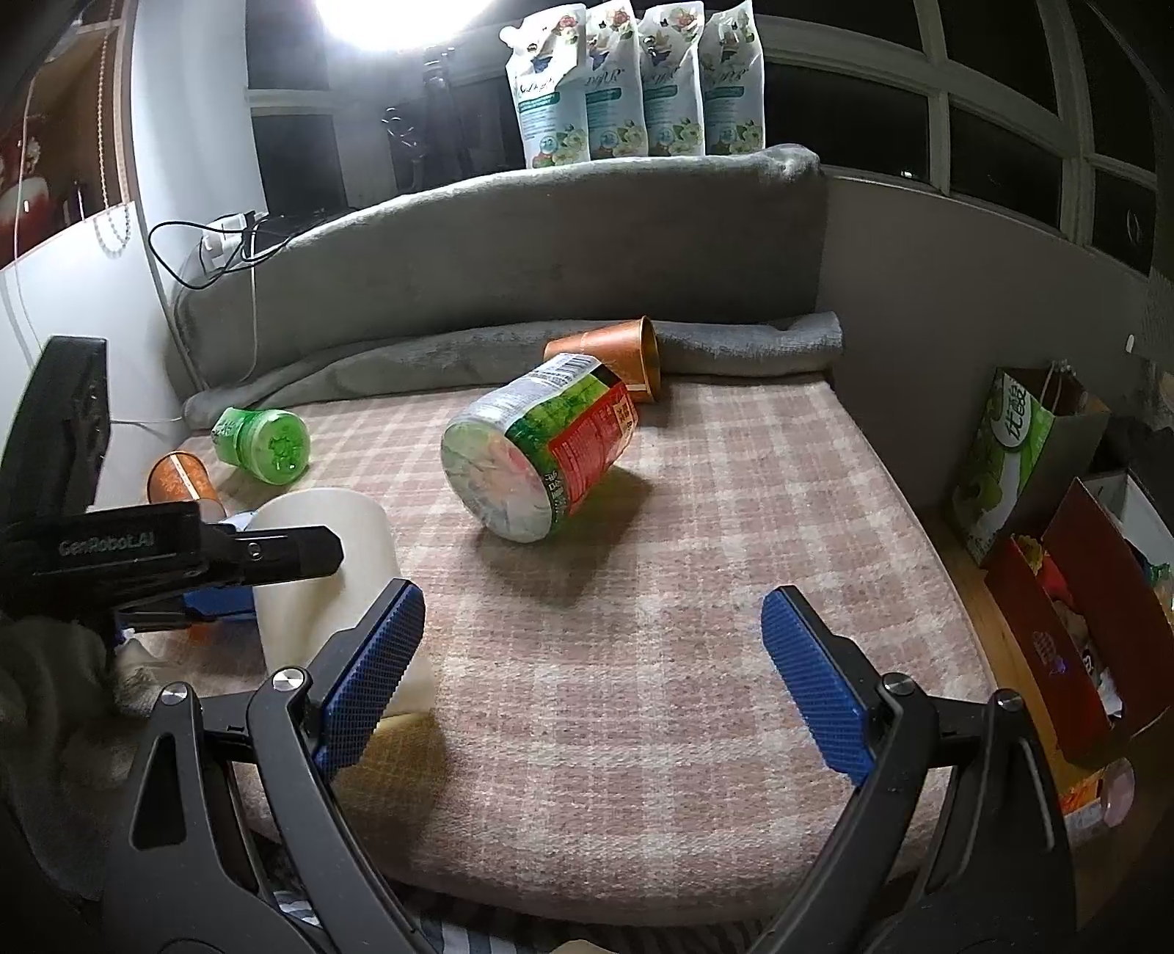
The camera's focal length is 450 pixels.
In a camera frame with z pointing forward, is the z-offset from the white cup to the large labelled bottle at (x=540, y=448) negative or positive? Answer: Positive
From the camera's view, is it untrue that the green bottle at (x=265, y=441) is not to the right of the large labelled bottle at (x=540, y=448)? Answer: No
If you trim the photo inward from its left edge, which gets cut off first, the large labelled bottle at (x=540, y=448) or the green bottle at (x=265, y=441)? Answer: The green bottle
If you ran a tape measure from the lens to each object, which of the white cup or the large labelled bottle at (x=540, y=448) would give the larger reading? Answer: The large labelled bottle
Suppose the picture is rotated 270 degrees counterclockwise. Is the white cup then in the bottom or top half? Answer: Top
